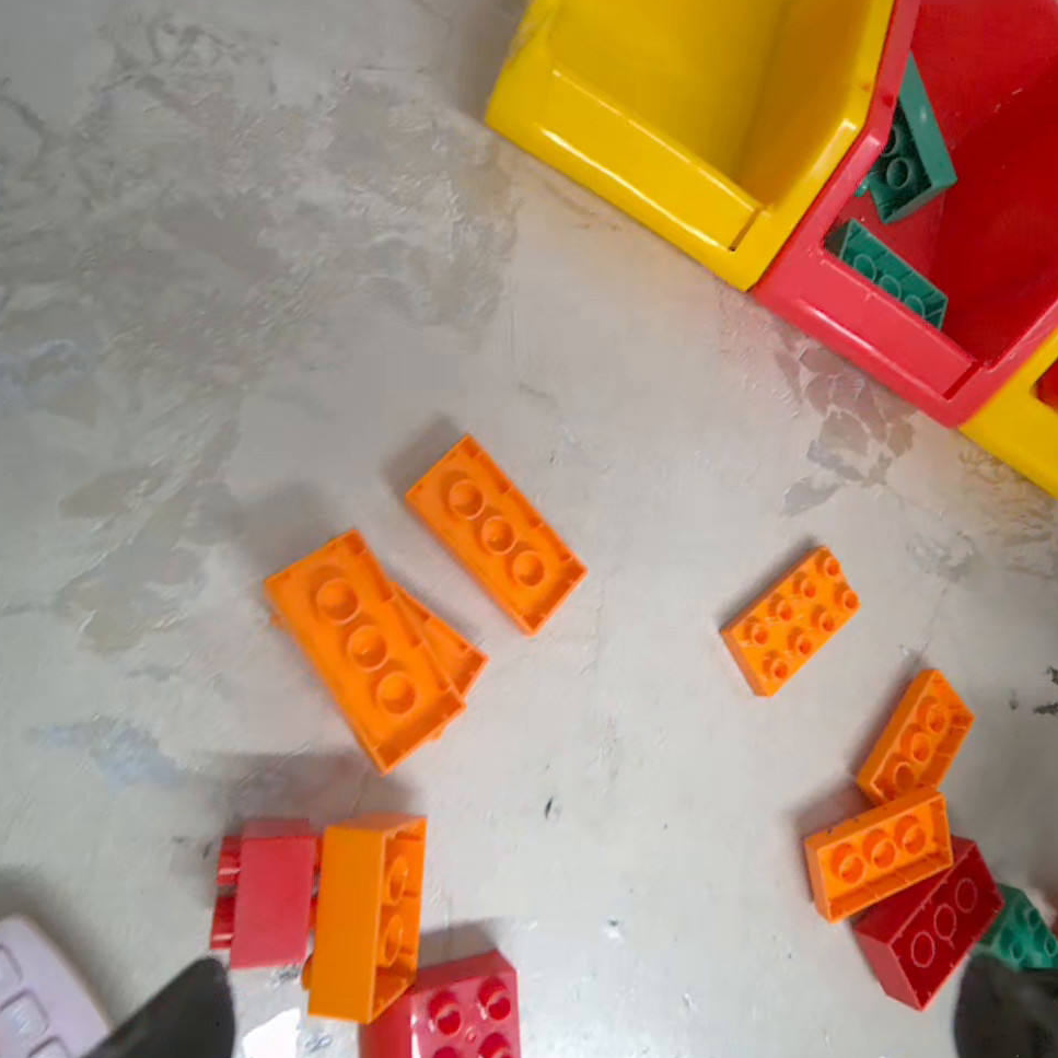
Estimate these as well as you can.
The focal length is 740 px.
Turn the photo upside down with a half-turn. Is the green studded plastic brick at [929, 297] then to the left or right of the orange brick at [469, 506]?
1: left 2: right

1: left

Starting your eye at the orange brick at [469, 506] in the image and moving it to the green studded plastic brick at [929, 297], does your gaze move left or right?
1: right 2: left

1: right

